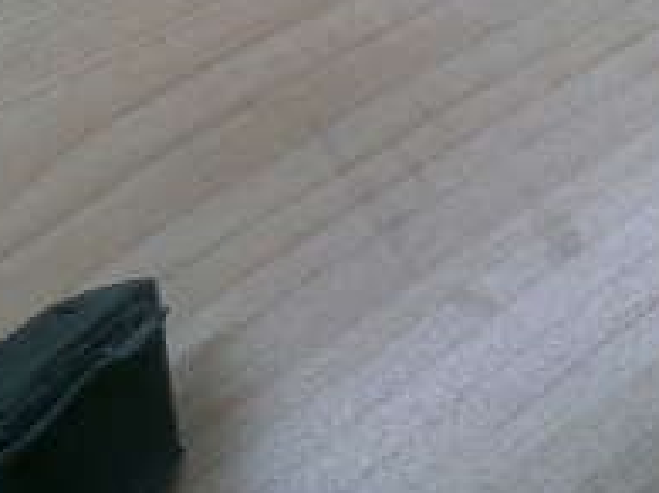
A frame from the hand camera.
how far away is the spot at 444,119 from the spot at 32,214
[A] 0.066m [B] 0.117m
A

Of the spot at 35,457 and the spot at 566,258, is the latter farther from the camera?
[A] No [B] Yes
B

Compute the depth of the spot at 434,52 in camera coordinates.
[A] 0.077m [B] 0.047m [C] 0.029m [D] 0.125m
D

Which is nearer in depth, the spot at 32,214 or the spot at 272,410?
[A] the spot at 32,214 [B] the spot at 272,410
B

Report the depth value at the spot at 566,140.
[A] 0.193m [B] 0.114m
B

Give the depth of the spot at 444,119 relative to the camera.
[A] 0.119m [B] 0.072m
A

